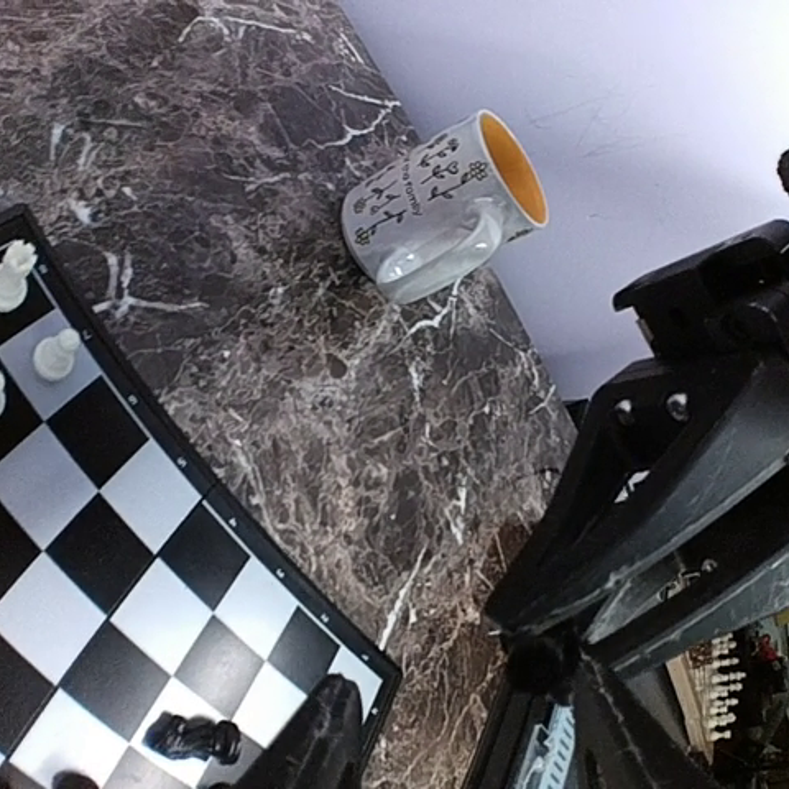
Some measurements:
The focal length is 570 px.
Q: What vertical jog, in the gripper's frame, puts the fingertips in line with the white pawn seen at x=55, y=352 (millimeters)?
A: up by 36 mm
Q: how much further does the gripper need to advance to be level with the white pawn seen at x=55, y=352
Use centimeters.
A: about 8.9 cm
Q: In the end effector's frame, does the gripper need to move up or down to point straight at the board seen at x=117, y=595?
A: down
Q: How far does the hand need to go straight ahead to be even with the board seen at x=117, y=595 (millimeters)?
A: about 59 mm
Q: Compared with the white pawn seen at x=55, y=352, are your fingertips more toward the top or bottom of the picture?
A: bottom
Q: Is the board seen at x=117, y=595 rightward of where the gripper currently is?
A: no
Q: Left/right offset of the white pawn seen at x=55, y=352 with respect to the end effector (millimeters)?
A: left by 141 mm
